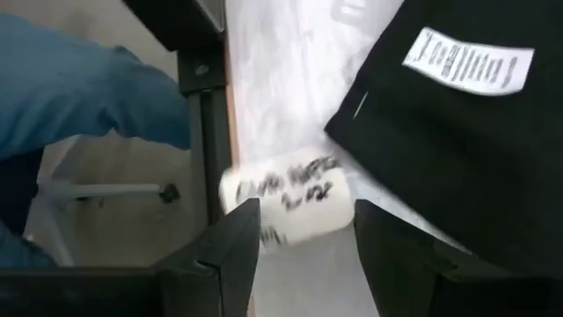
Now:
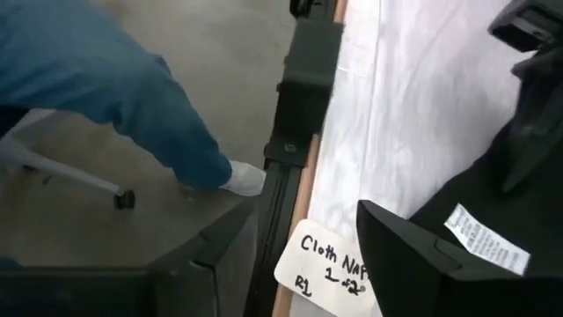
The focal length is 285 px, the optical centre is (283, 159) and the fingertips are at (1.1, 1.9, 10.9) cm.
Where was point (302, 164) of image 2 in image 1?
[222, 83]
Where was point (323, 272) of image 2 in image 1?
[280, 205]
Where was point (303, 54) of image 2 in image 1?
out of view
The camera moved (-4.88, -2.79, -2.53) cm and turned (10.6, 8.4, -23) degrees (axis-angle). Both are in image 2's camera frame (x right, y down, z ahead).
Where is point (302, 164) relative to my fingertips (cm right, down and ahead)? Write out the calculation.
Match in image 1: (222, 83)
Lens distortion: small
With the camera's turn undone = (222, 83) rotated by (-10.6, -8.4, 23) degrees = (206, 109)
Shift in x = 206 − 302 = -96 px
Pixels from centre = 206 − 283 = -77 px
Depth = (focal length × move right − pixels from centre × move ahead) / shift = (285 × (-4.88) − (-77) × (-2.53)) / (-96) = (-1390.8 − 194.81) / (-96) = -1585.61 / (-96) = 16.5 cm
Right of the camera = (x − centre x) × depth / focal length = (302 − 283) × 16.5 / 285 = 1.1 cm
Down from the camera = (y − centre y) × depth / focal length = (164 − 159) × 16.5 / 285 = 0.3 cm
From the fingertips = (right, down, depth) − fingertips = (1.1, 0.3, 16.5) − (1.1, 1.9, 10.9) = (0.0, -1.6, 5.6) cm
Between the fingers? no
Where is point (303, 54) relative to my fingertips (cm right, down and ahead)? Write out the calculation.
Match in image 1: out of view, so can't triangulate
Depth by eye ≈ 13.2 cm
Right of the camera = (x − centre x) × depth / focal length = (303 − 283) × 13.2 / 285 = 0.9 cm
Down from the camera = (y − centre y) × depth / focal length = (54 − 159) × 13.2 / 285 = -4.9 cm
From the fingertips = (right, down, depth) − fingertips = (0.9, -4.9, 13.2) − (1.1, 1.9, 10.9) = (-0.2, -6.8, 2.3) cm
Between the fingers? no
